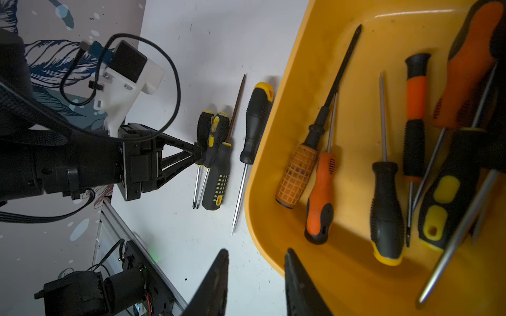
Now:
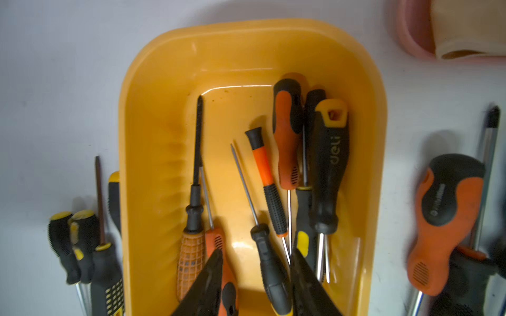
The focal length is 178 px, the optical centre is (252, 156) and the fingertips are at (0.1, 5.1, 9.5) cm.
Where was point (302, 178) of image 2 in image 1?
[473, 116]
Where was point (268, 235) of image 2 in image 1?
[396, 173]
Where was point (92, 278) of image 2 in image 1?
[213, 163]
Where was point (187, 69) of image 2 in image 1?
out of view
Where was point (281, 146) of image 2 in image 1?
[459, 73]
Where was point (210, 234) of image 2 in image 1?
[326, 154]
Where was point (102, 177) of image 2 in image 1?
[242, 92]
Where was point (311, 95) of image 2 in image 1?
out of view
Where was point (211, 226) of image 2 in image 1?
[327, 151]
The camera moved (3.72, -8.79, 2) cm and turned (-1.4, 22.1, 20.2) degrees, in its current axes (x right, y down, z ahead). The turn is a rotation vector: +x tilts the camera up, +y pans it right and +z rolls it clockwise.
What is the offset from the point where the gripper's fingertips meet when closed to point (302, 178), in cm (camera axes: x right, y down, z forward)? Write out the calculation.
In image 1: (473, 116)
Lens distortion: small
Corrected for the turn = (473, 116) rotated by (1.4, -22.1, -20.2) degrees = (334, 79)
Parallax in y = 79 - 178 = -99 px
Pixels from centre = 79 - 156 = -77 px
Depth = (focal length · move down - pixels from centre · move ahead) / parallax = (178 · (-8.79) - (-77) · 2) / (-99) = (-1564.62 - (-154)) / (-99) = -1410.62 / (-99) = 14.2 cm
Right of the camera ≈ 4.0 cm
Down from the camera ≈ 1.6 cm
From the fingertips = (right, down, depth) - fingertips = (4.0, 1.6, 14.2) - (0.1, 5.1, 9.5) = (3.9, -3.5, 4.7) cm
Between the fingers? no
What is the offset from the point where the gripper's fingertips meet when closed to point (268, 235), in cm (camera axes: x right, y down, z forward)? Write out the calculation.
In image 1: (396, 173)
Lens distortion: small
Corrected for the turn = (396, 173) rotated by (1.4, -22.1, -20.2) degrees = (304, 135)
Parallax in y = 135 - 235 = -100 px
Pixels from centre = 135 - 156 = -21 px
Depth = (focal length · move down - pixels from centre · move ahead) / parallax = (178 · (-8.79) - (-21) · 2) / (-100) = (-1564.62 - (-42)) / (-100) = -1522.62 / (-100) = 15.2 cm
Right of the camera ≈ 1.4 cm
Down from the camera ≈ 6.3 cm
From the fingertips = (right, down, depth) - fingertips = (1.4, 6.3, 15.2) - (0.1, 5.1, 9.5) = (1.3, 1.2, 5.7) cm
Between the fingers? no
